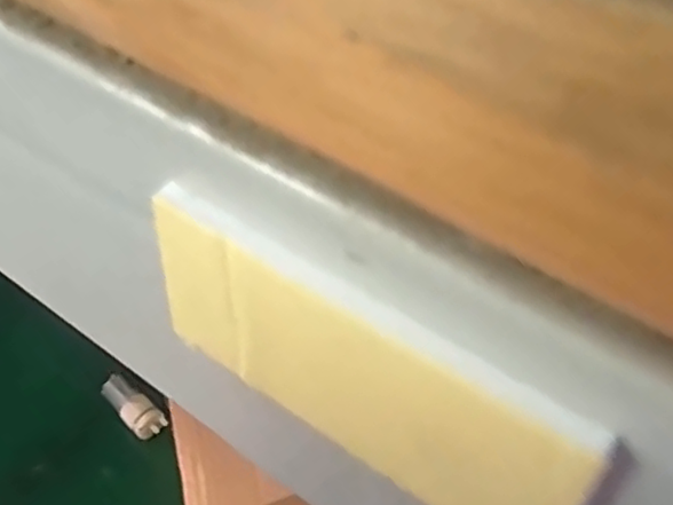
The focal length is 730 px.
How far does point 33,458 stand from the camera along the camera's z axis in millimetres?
612

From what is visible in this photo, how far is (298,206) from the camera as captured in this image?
0.205m

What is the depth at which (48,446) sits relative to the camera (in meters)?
0.617

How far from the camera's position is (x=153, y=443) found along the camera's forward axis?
23.86 inches

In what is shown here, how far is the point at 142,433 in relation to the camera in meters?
0.608

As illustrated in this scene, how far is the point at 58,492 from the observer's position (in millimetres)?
589

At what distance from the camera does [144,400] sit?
2.017 ft
